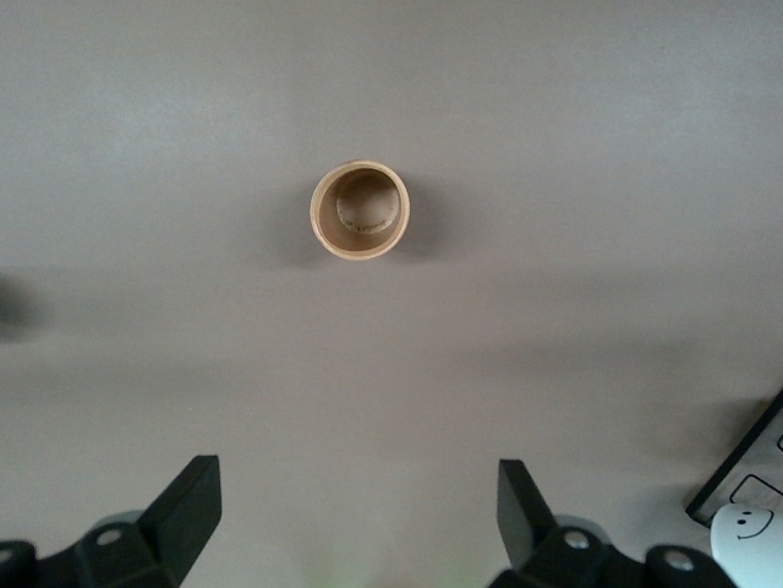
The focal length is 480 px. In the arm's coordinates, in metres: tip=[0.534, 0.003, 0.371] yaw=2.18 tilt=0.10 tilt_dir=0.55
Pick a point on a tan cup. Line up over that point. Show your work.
Tan cup: at (360, 207)
Going straight down, the gripper lands at: (383, 278)
Error right in the image ≈ -0.023 m
Error up in the image ≈ 0.078 m
Image right, in the arm's axes = (cos(yaw), sin(yaw)) = (cos(2.18), sin(2.18)) = (-0.572, 0.820)
Image up, in the arm's axes = (-sin(yaw), cos(yaw)) = (-0.820, -0.572)
Move = error right * image right + error up * image up = -0.023 * (-0.572, 0.820) + 0.078 * (-0.820, -0.572) = (-0.051, -0.063) m
New position = tip + move = (0.534, 0.003) + (-0.051, -0.063) = (0.483, -0.060) m
Length of the move = sqrt((-0.051)^2 + (-0.063)^2) = 0.081 m
Already lined up (within 0.02 m)? 0.081 >= 0.02, so no
